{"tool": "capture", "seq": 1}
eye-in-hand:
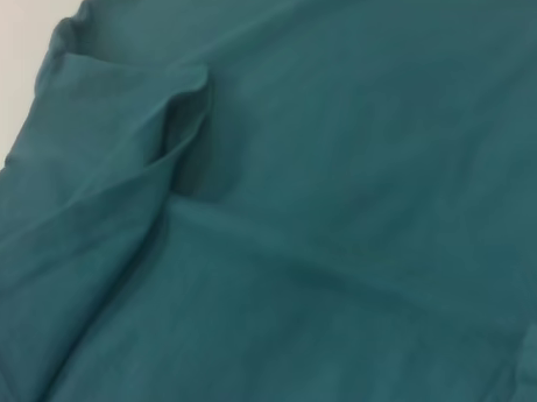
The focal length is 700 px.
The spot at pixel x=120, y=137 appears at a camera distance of 13.6 in.
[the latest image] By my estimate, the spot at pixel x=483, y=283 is 10.4 in from the camera.
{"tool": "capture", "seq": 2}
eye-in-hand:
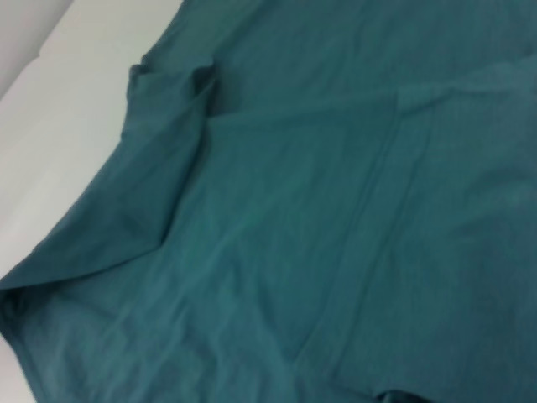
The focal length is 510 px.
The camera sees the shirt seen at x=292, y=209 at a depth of 12.9 in.
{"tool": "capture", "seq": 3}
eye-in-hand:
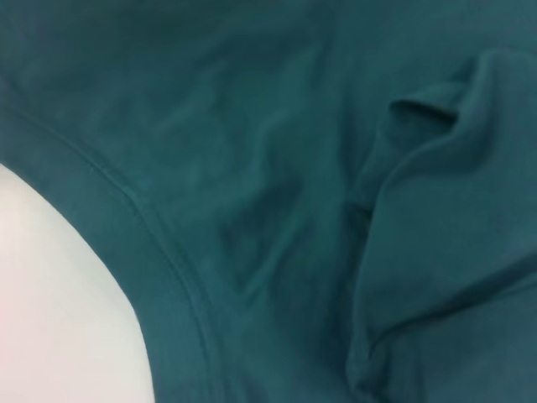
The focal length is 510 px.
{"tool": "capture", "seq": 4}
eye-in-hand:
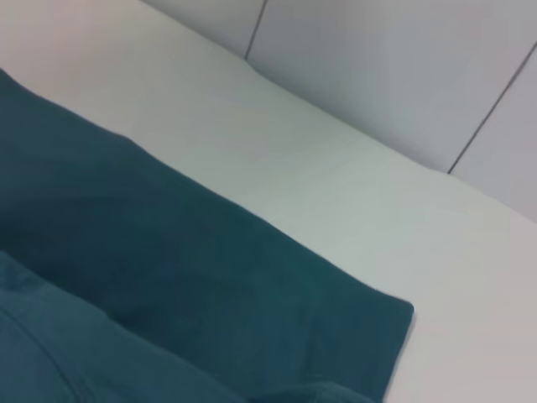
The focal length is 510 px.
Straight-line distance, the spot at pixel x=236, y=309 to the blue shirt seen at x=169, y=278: 2.5 in.
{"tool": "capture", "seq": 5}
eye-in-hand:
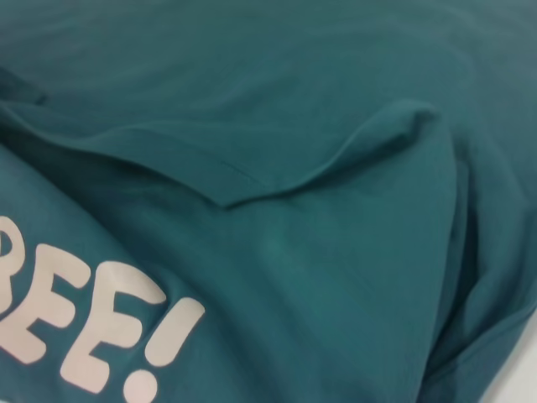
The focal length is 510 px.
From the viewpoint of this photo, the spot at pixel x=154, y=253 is 10.7 in away.
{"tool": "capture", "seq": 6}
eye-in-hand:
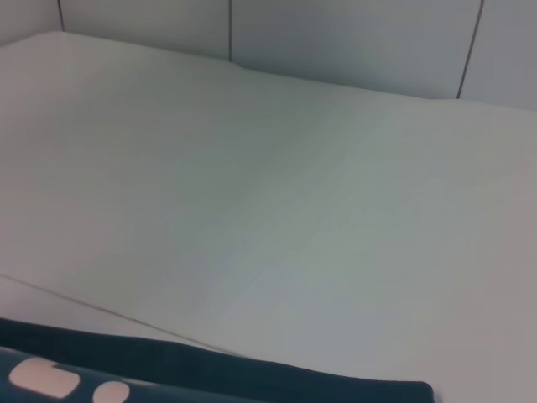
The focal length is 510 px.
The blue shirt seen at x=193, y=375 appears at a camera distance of 14.0 in.
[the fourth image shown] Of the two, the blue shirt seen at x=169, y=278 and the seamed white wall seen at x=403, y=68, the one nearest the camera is the blue shirt.
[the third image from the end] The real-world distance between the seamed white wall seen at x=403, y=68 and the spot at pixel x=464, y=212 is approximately 9.4 in.
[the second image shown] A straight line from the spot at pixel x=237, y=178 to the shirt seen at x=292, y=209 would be 2.6 in long.
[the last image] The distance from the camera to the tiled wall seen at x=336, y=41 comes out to 32.2 in.
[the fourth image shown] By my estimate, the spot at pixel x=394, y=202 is 27.2 in from the camera.
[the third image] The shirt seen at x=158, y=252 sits 7.9 in from the camera.
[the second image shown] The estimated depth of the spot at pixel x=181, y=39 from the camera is 21.9 in.
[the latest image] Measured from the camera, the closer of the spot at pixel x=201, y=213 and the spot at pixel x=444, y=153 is the spot at pixel x=201, y=213.
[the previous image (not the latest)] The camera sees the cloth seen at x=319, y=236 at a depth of 11.0 in.
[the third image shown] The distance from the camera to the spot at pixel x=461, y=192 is 7.9 in.
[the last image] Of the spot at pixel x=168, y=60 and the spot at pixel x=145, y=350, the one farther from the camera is the spot at pixel x=168, y=60.
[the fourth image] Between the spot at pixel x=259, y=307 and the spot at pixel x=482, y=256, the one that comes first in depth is the spot at pixel x=259, y=307.
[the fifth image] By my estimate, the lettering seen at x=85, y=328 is 9.3 in from the camera.
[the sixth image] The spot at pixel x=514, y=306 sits 17.0 in from the camera.
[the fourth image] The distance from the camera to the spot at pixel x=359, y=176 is 28.2 in.
